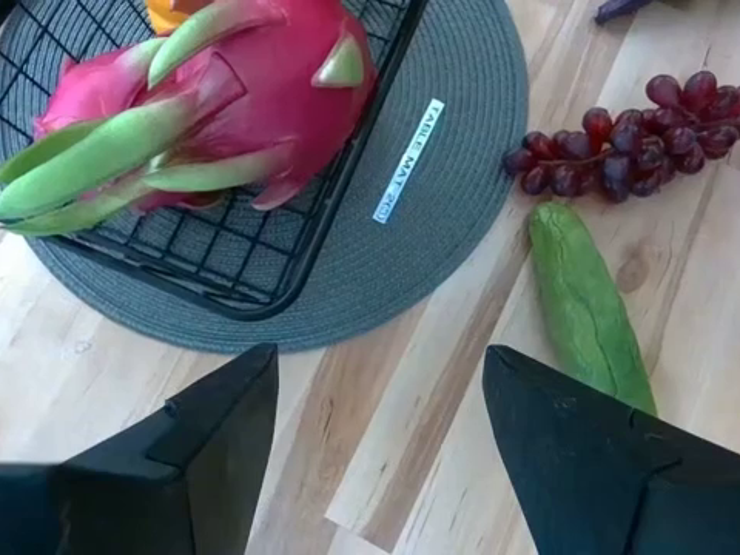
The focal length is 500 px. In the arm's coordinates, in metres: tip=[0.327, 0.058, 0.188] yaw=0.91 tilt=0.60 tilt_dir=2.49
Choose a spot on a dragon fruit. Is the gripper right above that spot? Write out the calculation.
Dragon fruit: at (216, 108)
Going straight down, the gripper lands at: (366, 394)
Offset right in the picture ≈ -0.061 m
Offset up in the picture ≈ 0.107 m
Picture right, in the arm's axes = (cos(yaw), sin(yaw)) = (cos(0.91), sin(0.91)) = (0.614, 0.790)
Picture up, in the arm's axes = (-sin(yaw), cos(yaw)) = (-0.790, 0.614)
Move = offset right × picture right + offset up × picture up = -0.061 × (0.614, 0.790) + 0.107 × (-0.790, 0.614) = (-0.122, 0.018) m
Target = tip + move = (0.327, 0.058) + (-0.122, 0.018) = (0.205, 0.076) m
Length of the move = √((-0.122)² + 0.018²) = 0.123 m
Lined up (within 0.02 m)? 0.123 ≥ 0.02, so no
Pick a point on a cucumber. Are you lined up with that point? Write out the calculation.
Cucumber: at (591, 332)
Going straight down, the gripper lands at: (366, 394)
Offset right in the picture ≈ 0.124 m
Offset up in the picture ≈ 0.032 m
Picture right, in the arm's axes = (cos(yaw), sin(yaw)) = (cos(0.91), sin(0.91)) = (0.614, 0.790)
Picture up, in the arm's axes = (-sin(yaw), cos(yaw)) = (-0.790, 0.614)
Move = offset right × picture right + offset up × picture up = 0.124 × (0.614, 0.790) + 0.032 × (-0.790, 0.614) = (0.051, 0.118) m
Target = tip + move = (0.327, 0.058) + (0.051, 0.118) = (0.378, 0.176) m
Length of the move = √(0.051² + 0.118²) = 0.129 m
Lined up (within 0.02 m)? 0.129 ≥ 0.02, so no
